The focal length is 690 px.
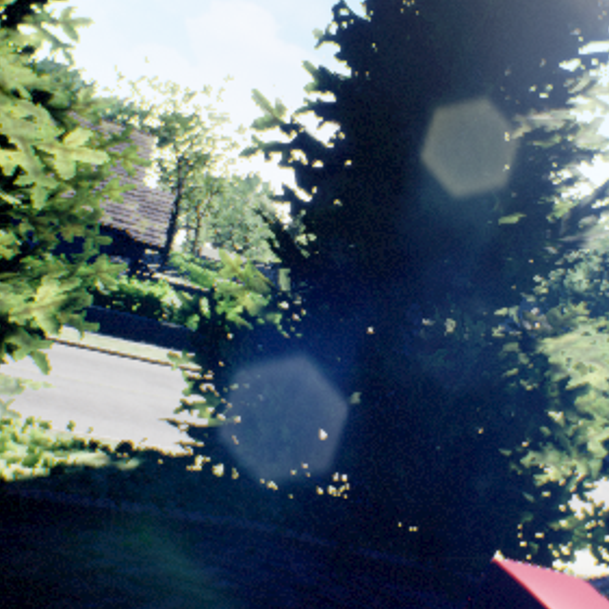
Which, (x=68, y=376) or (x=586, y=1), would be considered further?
(x=68, y=376)

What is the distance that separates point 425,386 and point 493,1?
3.69 meters

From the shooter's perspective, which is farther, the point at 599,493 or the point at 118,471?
the point at 599,493

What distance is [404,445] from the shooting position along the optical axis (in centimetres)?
644

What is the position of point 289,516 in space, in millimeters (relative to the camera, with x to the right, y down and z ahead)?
(-96, 1831, 6222)

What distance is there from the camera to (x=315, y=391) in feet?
20.6

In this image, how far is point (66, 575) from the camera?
4120 millimetres

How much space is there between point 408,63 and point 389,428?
3525mm

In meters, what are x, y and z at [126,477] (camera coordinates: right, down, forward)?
(-1.38, 1.37, 5.88)

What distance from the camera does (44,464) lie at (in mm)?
5679

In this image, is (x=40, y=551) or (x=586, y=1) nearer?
(x=40, y=551)

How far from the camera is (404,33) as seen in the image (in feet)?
22.2

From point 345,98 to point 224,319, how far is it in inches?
97.5

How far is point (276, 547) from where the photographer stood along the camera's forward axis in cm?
562

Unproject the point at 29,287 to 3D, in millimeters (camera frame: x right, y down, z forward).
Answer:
(-2217, -165, 6030)

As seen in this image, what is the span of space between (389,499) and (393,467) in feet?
4.86

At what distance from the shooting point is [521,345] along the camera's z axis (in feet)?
21.9

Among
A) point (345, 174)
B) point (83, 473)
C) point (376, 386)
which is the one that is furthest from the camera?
point (376, 386)

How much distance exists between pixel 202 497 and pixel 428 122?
3.96 metres

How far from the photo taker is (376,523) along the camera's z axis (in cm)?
691

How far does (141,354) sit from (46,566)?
17.0m

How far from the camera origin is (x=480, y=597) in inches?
106

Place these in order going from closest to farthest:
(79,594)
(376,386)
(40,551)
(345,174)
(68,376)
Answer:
(79,594), (40,551), (345,174), (376,386), (68,376)
